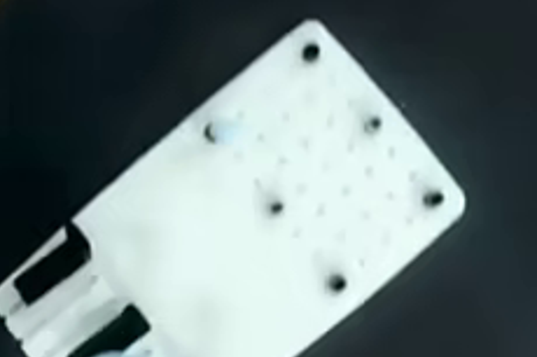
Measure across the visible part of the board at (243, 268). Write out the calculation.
Physical size ~ 16.3 cm
Endpoints: (144, 153), (309, 344)
Size in pixels = sqrt((309 - 144)**2 + (344 - 153)**2) = 252 px
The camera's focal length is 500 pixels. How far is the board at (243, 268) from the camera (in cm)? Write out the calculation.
Depth = focal length * physical size / size in pixels = 500 * 16.3 / 252 = 32.3 cm
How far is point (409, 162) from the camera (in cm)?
31.0
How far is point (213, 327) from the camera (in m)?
0.309
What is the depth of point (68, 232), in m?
0.295
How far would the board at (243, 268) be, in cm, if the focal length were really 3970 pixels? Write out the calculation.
Depth = focal length * physical size / size in pixels = 3970 * 16.3 / 252 = 256.8 cm
